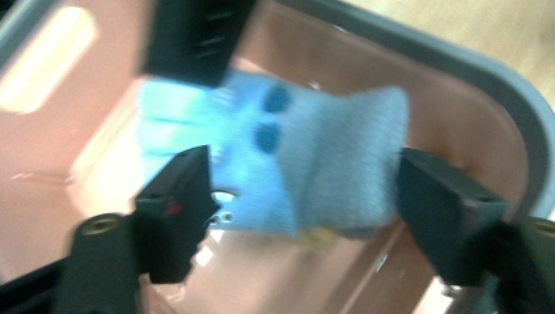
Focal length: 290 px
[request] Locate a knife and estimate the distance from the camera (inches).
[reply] no knife in view
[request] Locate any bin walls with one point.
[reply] (483, 138)
